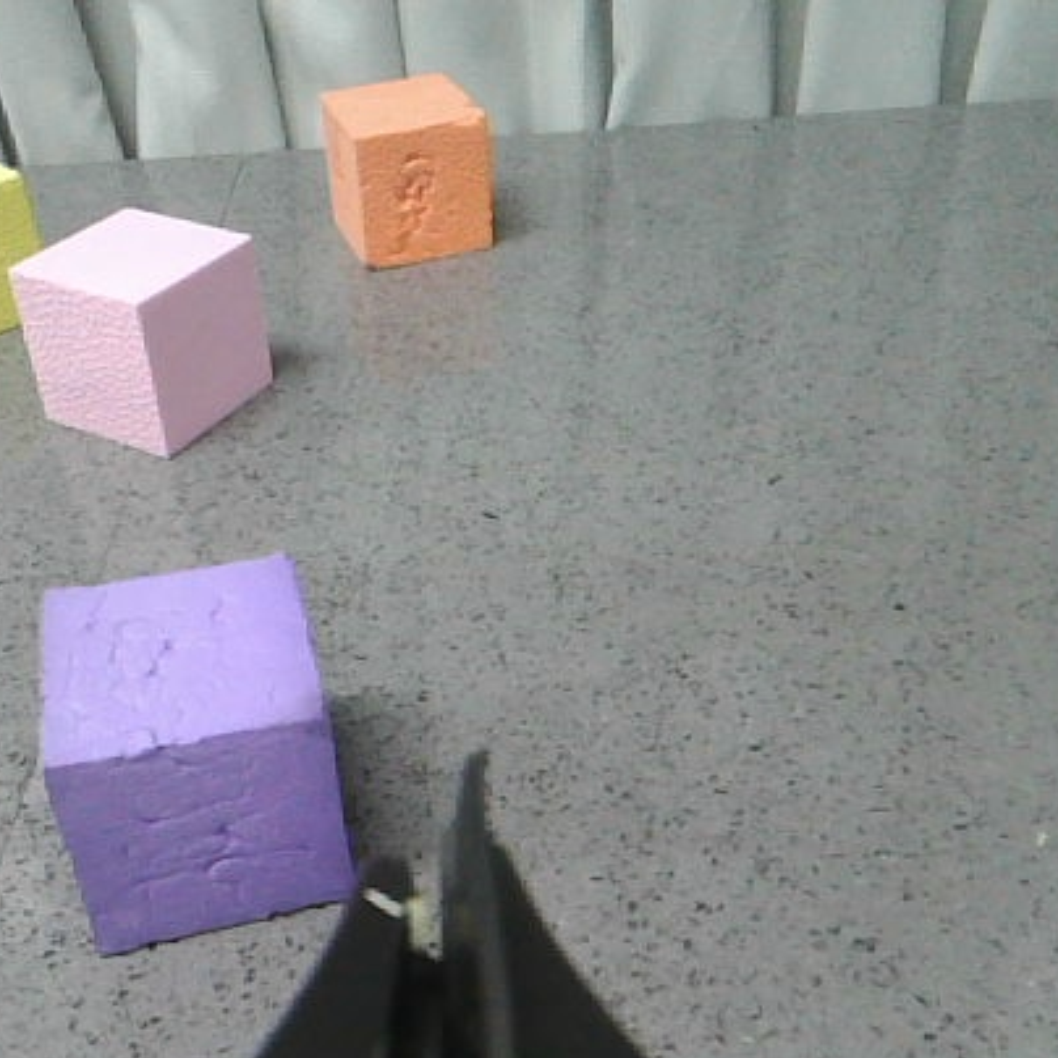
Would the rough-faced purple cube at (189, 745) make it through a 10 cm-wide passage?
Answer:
yes
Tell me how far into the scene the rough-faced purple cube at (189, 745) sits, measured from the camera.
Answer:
260 mm
